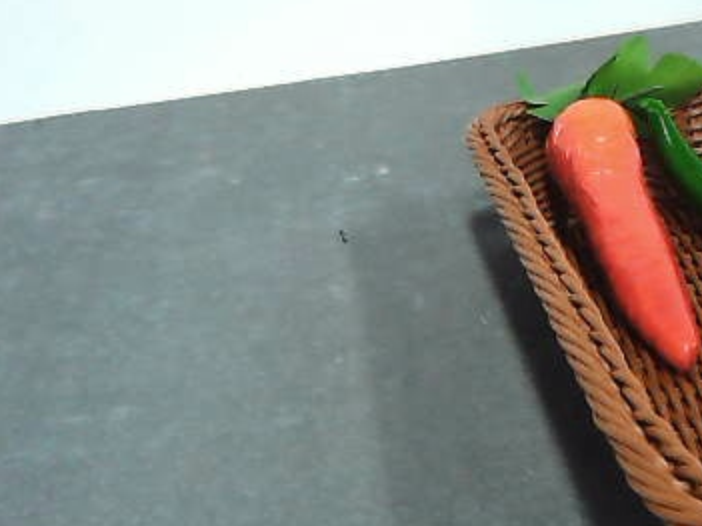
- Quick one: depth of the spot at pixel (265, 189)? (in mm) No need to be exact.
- I'd estimate 555 millimetres.
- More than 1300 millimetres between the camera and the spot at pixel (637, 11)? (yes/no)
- No
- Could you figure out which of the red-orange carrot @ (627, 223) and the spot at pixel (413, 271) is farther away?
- The spot at pixel (413, 271) is the farther one.
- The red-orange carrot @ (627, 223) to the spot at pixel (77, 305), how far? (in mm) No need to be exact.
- I'd say 266 millimetres.
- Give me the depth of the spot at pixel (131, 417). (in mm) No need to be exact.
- It's roughly 367 millimetres from the lens.
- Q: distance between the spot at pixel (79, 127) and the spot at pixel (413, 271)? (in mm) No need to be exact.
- Somewhere around 370 millimetres.
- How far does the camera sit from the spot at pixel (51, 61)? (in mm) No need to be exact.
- I'd estimate 709 millimetres.
